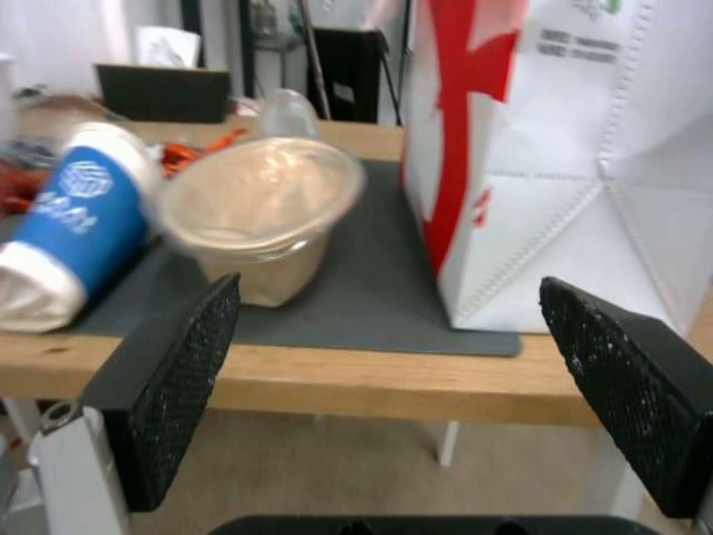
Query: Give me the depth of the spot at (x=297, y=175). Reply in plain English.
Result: It's about 36.8 centimeters away.
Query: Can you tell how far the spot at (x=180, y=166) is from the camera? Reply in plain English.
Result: 42.0 centimeters.
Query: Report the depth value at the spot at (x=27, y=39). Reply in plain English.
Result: It's about 74.5 centimeters away.
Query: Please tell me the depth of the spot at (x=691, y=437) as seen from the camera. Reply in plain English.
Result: Around 7.0 centimeters.
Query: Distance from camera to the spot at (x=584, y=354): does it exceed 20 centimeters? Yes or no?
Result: No
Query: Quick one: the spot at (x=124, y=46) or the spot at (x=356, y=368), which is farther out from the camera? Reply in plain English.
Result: The spot at (x=124, y=46), I'd say.
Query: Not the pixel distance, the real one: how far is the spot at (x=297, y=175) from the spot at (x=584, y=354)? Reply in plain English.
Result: I'd say 30.9 centimeters.
